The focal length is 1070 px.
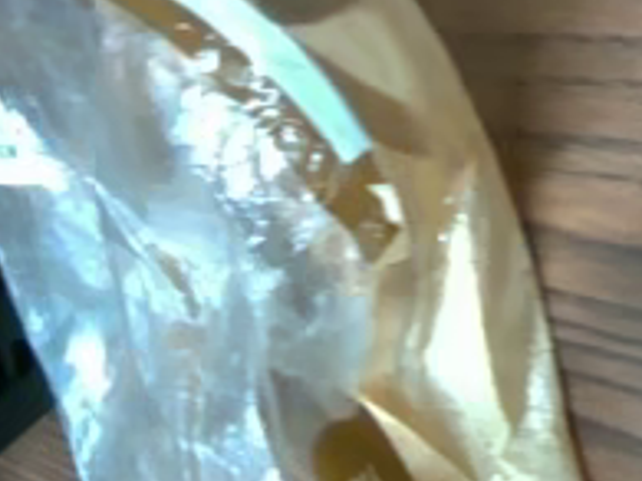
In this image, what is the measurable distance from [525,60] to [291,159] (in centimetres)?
3.5

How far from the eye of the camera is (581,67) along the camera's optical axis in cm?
14.1

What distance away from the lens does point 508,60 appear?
0.15 meters

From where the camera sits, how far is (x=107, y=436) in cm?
17.6

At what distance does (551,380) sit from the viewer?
6.24 inches

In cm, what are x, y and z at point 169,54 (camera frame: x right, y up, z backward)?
(-1.9, 2.4, -14.6)

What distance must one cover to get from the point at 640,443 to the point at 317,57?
2.90 inches

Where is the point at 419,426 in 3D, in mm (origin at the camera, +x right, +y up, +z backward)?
(16, -28, -163)

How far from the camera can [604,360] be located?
0.506ft

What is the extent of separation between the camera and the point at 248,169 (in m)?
0.15

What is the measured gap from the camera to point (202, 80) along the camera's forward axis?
0.475 feet

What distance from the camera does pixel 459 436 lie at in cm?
16.2

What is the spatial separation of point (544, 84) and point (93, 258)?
0.231 ft

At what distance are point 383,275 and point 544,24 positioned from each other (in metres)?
0.04

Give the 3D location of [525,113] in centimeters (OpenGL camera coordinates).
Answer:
(2.9, 1.8, -14.9)

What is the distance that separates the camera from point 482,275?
0.15 metres
